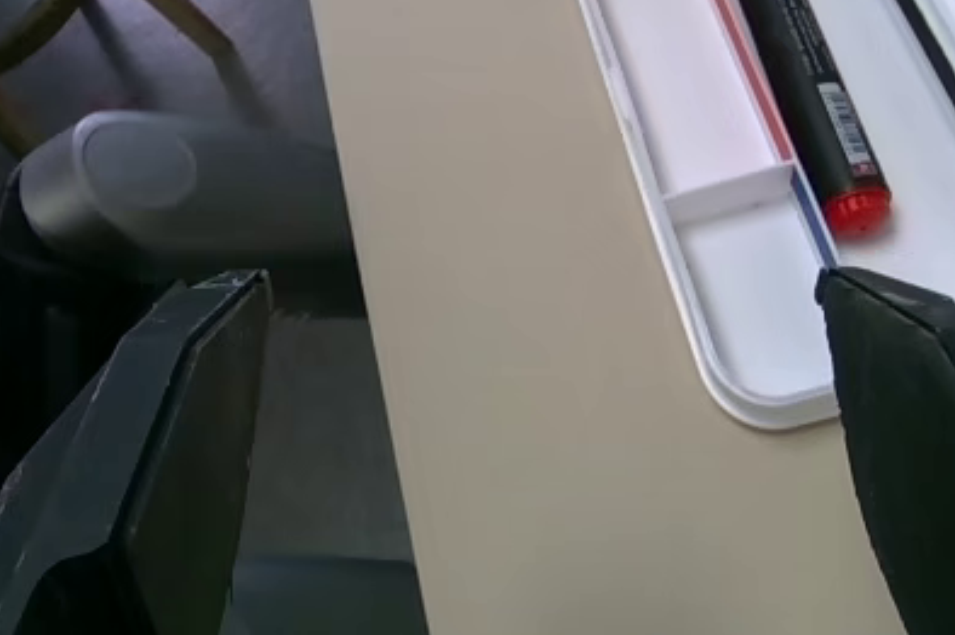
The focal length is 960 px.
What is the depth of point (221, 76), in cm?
134.2
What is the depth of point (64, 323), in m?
0.42
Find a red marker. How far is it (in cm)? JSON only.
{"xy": [805, 54], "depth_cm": 26.7}
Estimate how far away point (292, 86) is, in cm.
130.8
